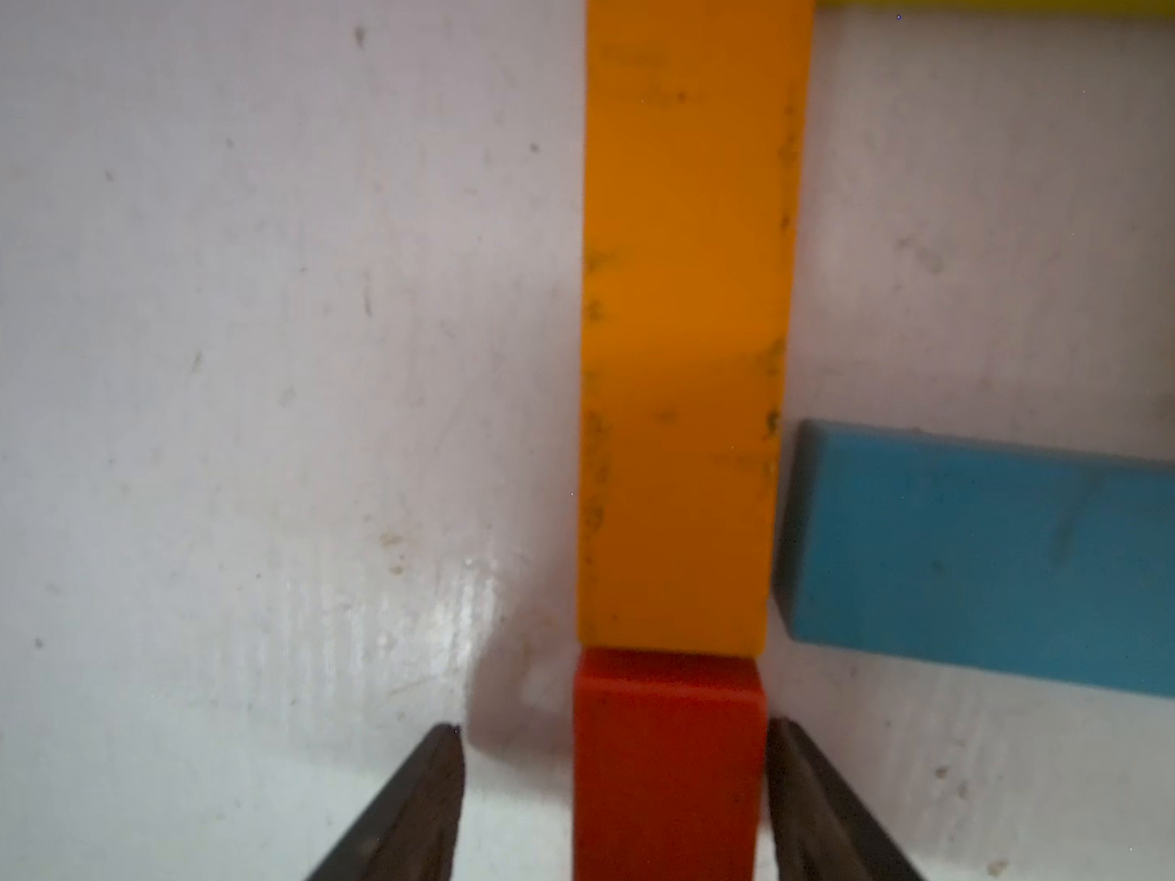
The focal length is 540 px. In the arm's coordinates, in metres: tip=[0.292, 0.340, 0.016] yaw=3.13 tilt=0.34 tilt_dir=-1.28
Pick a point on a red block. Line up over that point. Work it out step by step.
Red block: pixel (665, 790)
Going straight down, the gripper lands at: (633, 754)
Gap right in the picture ≈ 0.006 m
Gap up in the picture ≈ 0.002 m
Picture right, in the arm's axes = (cos(yaw), sin(yaw)) = (cos(3.13), sin(3.13)) = (-1.000, 0.012)
Picture up, in the arm's axes = (-sin(yaw), cos(yaw)) = (-0.012, -1.000)
Move = gap right * picture right + gap up * picture up = 0.006 * (-1.000, 0.012) + 0.002 * (-0.012, -1.000) = (-0.006, -0.002) m
Target = tip + move = (0.292, 0.340) + (-0.006, -0.002) = (0.286, 0.338) m
Distance to move = sqrt((-0.006)^2 + (-0.002)^2) = 0.006 m
Lined up already (within 0.02 m)? 0.006 < 0.02, so yes
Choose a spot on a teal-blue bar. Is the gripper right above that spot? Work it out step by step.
Teal-blue bar: pixel (1089, 564)
Going straight down, the gripper lands at: (633, 754)
Gap right in the picture ≈ 0.064 m
Gap up in the picture ≈ 0.038 m
Picture right, in the arm's axes = (cos(yaw), sin(yaw)) = (cos(3.13), sin(3.13)) = (-1.000, 0.012)
Picture up, in the arm's axes = (-sin(yaw), cos(yaw)) = (-0.012, -1.000)
Move = gap right * picture right + gap up * picture up = 0.064 * (-1.000, 0.012) + 0.038 * (-0.012, -1.000) = (-0.064, -0.037) m
Target = tip + move = (0.292, 0.340) + (-0.064, -0.037) = (0.228, 0.303) m
Distance to move = sqrt((-0.064)^2 + (-0.037)^2) = 0.074 m
Lined up (within 0.02 m)? 0.074 >= 0.02, so no
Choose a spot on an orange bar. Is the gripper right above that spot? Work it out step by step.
Orange bar: pixel (681, 298)
Going straight down, the gripper lands at: (633, 754)
Gap right in the picture ≈ 0.007 m
Gap up in the picture ≈ 0.072 m
Picture right, in the arm's axes = (cos(yaw), sin(yaw)) = (cos(3.13), sin(3.13)) = (-1.000, 0.012)
Picture up, in the arm's axes = (-sin(yaw), cos(yaw)) = (-0.012, -1.000)
Move = gap right * picture right + gap up * picture up = 0.007 * (-1.000, 0.012) + 0.072 * (-0.012, -1.000) = (-0.008, -0.072) m
Target = tip + move = (0.292, 0.340) + (-0.008, -0.072) = (0.284, 0.268) m
Distance to move = sqrt((-0.008)^2 + (-0.072)^2) = 0.072 m
Lined up (within 0.02 m)? 0.072 >= 0.02, so no
